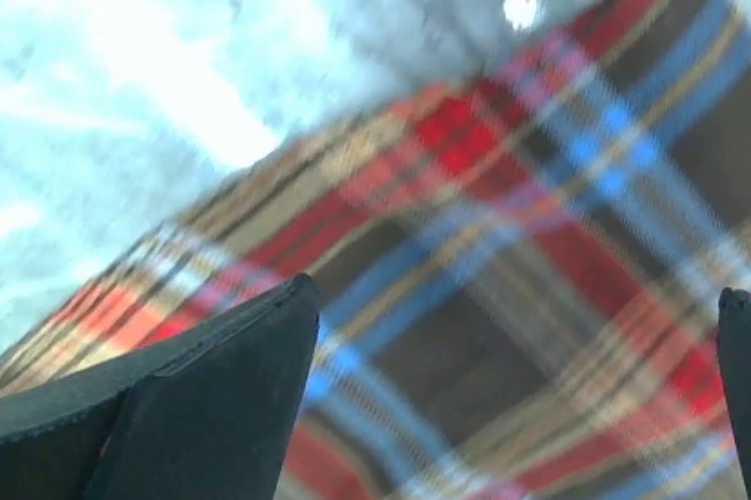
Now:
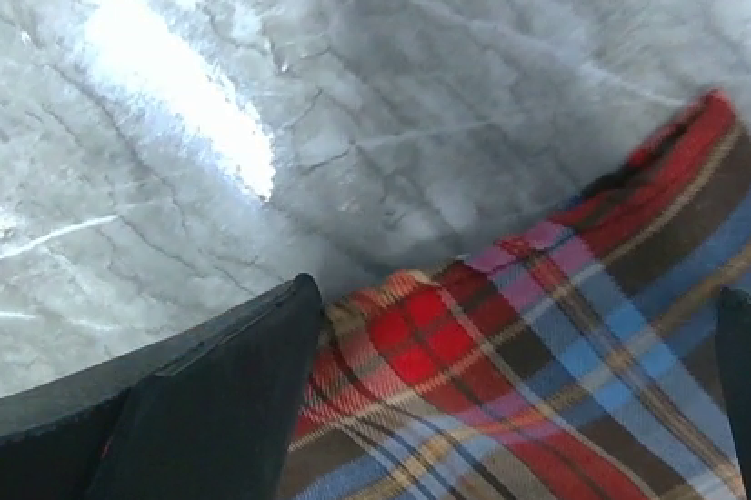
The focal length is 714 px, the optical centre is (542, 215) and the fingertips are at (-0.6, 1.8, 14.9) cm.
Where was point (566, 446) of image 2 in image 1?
[575, 232]
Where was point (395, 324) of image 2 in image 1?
[429, 130]
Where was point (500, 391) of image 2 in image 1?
[520, 183]
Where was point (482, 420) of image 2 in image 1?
[505, 209]
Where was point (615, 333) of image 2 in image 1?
[611, 127]
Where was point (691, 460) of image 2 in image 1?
[679, 244]
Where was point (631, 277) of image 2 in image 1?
[620, 77]
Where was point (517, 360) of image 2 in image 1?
[532, 155]
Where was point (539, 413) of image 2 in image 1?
[551, 202]
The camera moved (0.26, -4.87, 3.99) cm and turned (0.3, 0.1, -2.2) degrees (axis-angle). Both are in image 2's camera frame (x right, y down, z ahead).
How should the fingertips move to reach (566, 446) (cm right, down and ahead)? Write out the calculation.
In image 1: (575, 232)
Lens distortion: small
Corrected for the turn = (575, 232) rotated by (-0.3, -0.1, 2.2) degrees = (573, 237)
Disparity in y = 237 - 446 = -209 px
Pixels from centre = 237 - 215 = 22 px
Depth = (focal length · move down - pixels from centre · move ahead) / disparity = (714 · (-4.87) - 22 · 3.99) / (-209) = (-3477.18 - 87.78) / (-209) = -3564.96 / (-209) = 17.1 cm
Right of the camera = (x - centre x) · depth / focal length = (566 - 542) · 17.1 / 714 = 0.6 cm
Down from the camera = (y - centre y) · depth / focal length = (446 - 215) · 17.1 / 714 = 5.5 cm
From the fingertips = (right, down, depth) - fingertips = (0.6, 5.5, 17.1) - (-0.6, 1.8, 14.9) = (1.2, 3.7, 2.2) cm
Between the fingers? no
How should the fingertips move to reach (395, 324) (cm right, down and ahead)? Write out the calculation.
In image 1: (429, 130)
Lens distortion: small
Corrected for the turn = (429, 130) rotated by (-0.3, -0.1, 2.2) degrees = (431, 129)
Disparity in y = 129 - 324 = -195 px
Pixels from centre = 129 - 215 = -86 px
Depth = (focal length · move down - pixels from centre · move ahead) / disparity = (714 · (-4.87) - (-86) · 3.99) / (-195) = (-3477.18 - (-343.14)) / (-195) = -3134.04 / (-195) = 16.1 cm
Right of the camera = (x - centre x) · depth / focal length = (395 - 542) · 16.1 / 714 = -3.3 cm
Down from the camera = (y - centre y) · depth / focal length = (324 - 215) · 16.1 / 714 = 2.5 cm
From the fingertips = (right, down, depth) - fingertips = (-3.3, 2.5, 16.1) - (-0.6, 1.8, 14.9) = (-2.7, 0.7, 1.2) cm
Between the fingers? maybe
